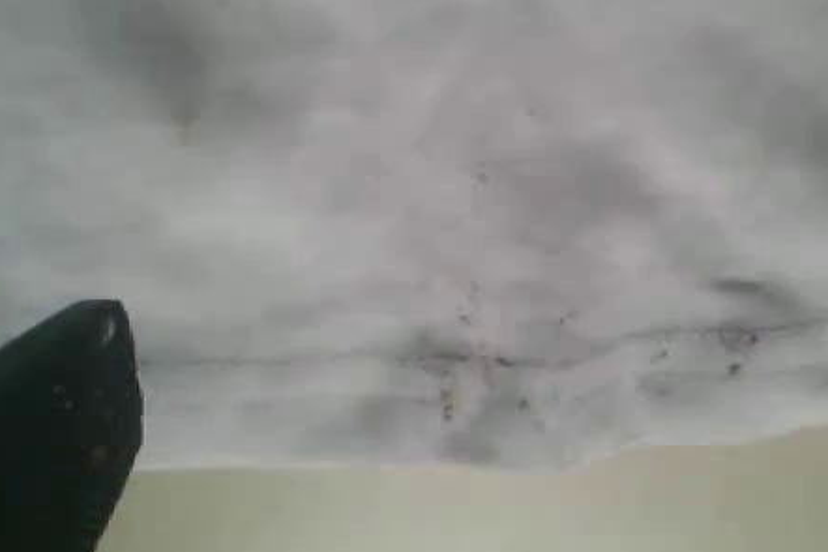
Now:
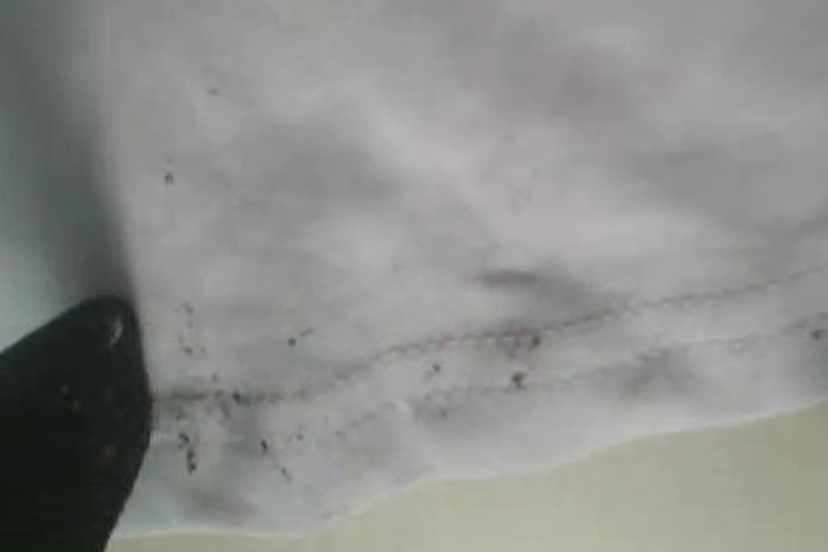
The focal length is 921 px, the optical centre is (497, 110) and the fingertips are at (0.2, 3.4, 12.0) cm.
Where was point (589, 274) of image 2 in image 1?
[805, 289]
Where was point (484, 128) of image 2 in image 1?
[738, 160]
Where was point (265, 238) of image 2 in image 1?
[551, 234]
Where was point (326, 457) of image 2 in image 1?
[568, 417]
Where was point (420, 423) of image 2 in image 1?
[643, 397]
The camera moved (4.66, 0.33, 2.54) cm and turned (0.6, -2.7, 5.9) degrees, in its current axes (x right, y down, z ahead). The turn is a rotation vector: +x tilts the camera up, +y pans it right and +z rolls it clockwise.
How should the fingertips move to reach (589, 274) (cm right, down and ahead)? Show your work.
Match in image 1: (805, 289)
Lens distortion: small
Corrected for the turn = (805, 289) rotated by (-0.6, 2.7, -5.9) degrees = (872, 267)
Parallax in x = 872 - 589 = 283 px
Pixels from centre = 872 - 497 = 375 px
Depth = (focal length * move right - pixels from centre * move ahead) / parallax = (921 * 4.66 - 375 * 2.54) / 283 = (4291.86 - 952.5) / 283 = 3339.36 / 283 = 11.8 cm
Right of the camera = (x - centre x) * depth / focal length = (589 - 497) * 11.8 / 921 = 1.2 cm
Down from the camera = (y - centre y) * depth / focal length = (274 - 110) * 11.8 / 921 = 2.1 cm
Offset = (right, down, depth) - fingertips = (1.2, 2.1, 11.8) - (0.2, 3.4, 12.0) = (1.0, -1.3, -0.2) cm
Between the fingers? maybe
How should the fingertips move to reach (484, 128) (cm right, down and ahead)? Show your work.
Match in image 1: (738, 160)
Lens distortion: small
Corrected for the turn = (738, 160) rotated by (-0.6, 2.7, -5.9) degrees = (789, 143)
Parallax in x = 789 - 484 = 305 px
Pixels from centre = 789 - 497 = 292 px
Depth = (focal length * move right - pixels from centre * move ahead) / parallax = (921 * 4.66 - 292 * 2.54) / 305 = (4291.86 - 741.68) / 305 = 3550.18 / 305 = 11.6 cm
Right of the camera = (x - centre x) * depth / focal length = (484 - 497) * 11.6 / 921 = -0.2 cm
Down from the camera = (y - centre y) * depth / focal length = (128 - 110) * 11.6 / 921 = 0.2 cm
Offset = (right, down, depth) - fingertips = (-0.2, 0.2, 11.6) - (0.2, 3.4, 12.0) = (-0.4, -3.2, -0.4) cm
Between the fingers? no
